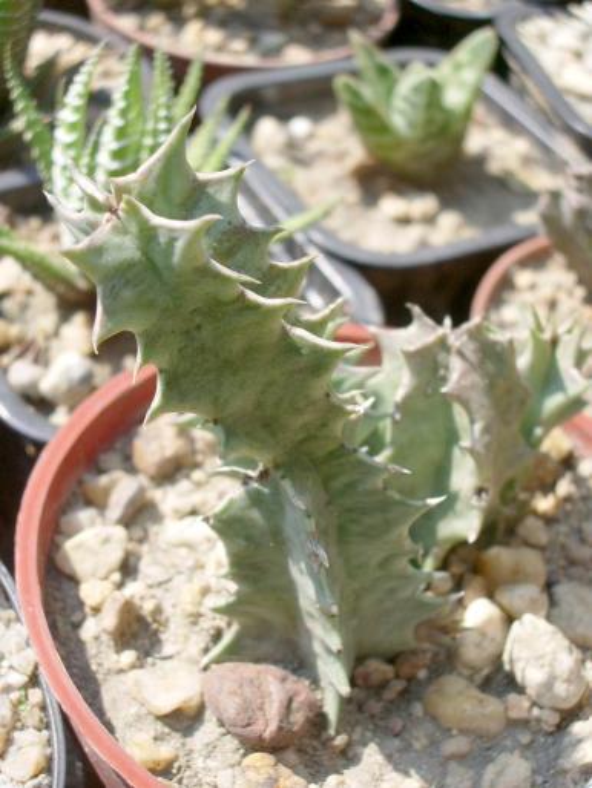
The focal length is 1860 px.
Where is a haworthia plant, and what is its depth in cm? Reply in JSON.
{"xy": [416, 105], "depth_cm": 39.4}
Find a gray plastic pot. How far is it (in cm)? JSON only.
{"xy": [384, 269], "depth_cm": 37.4}
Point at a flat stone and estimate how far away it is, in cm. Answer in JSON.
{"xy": [259, 704], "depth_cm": 28.8}
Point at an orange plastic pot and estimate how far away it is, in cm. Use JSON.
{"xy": [43, 523], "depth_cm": 30.9}
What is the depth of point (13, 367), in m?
0.35
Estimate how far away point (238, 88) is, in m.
0.42
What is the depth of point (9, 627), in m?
0.30
